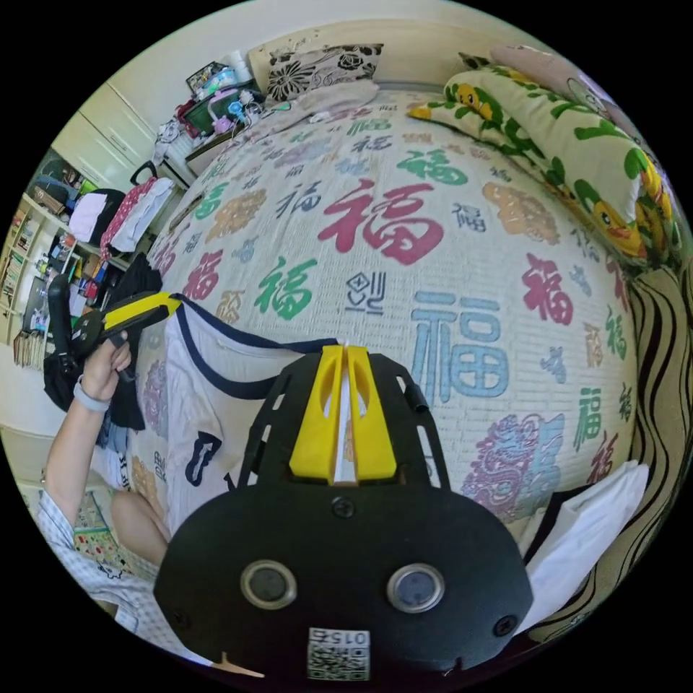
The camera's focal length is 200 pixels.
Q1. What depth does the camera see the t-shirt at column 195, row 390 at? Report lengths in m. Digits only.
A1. 0.298

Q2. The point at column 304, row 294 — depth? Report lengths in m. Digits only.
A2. 0.283

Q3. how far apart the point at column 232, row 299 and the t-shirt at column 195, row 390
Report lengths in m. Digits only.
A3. 0.175

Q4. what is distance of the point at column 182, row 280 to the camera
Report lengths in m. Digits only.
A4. 0.376

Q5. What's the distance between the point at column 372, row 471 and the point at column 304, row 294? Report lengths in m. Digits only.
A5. 0.264

